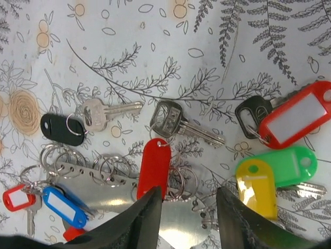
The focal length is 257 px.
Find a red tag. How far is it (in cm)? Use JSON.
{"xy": [155, 167], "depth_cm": 16.8}
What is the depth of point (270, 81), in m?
0.148
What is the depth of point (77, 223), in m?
0.217
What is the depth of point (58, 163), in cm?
22.0
